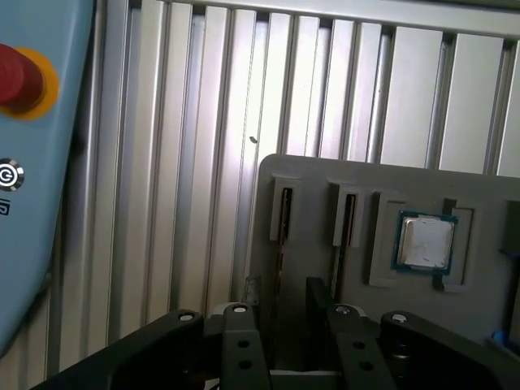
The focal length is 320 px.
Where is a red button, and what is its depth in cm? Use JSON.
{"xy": [20, 75], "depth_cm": 15.0}
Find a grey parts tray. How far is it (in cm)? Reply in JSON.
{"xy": [327, 215], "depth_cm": 20.0}
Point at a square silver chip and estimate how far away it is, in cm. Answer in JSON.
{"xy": [426, 236], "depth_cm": 19.2}
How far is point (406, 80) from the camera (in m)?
0.202
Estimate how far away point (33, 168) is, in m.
0.172
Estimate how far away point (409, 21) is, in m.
0.198
